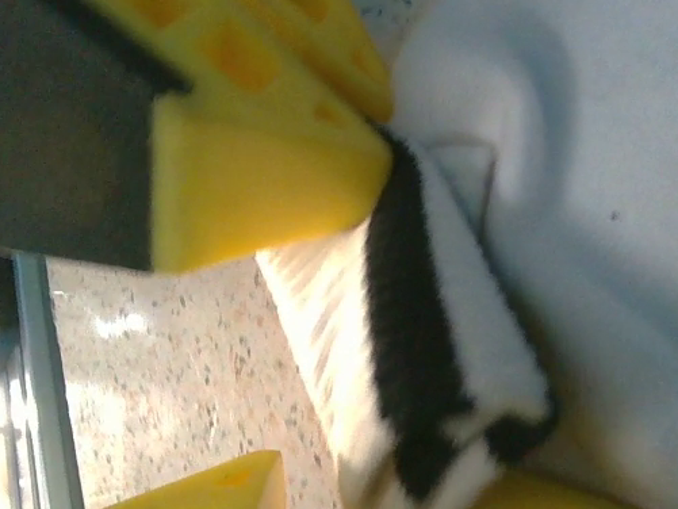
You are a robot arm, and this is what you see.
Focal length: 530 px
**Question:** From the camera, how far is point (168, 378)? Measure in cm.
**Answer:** 17.6

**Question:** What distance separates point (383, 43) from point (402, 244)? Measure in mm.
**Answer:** 63

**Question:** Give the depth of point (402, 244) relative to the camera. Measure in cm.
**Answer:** 7.8

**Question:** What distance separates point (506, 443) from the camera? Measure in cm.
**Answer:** 6.4

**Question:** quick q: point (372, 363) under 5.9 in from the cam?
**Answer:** yep

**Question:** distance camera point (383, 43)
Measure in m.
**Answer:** 0.121

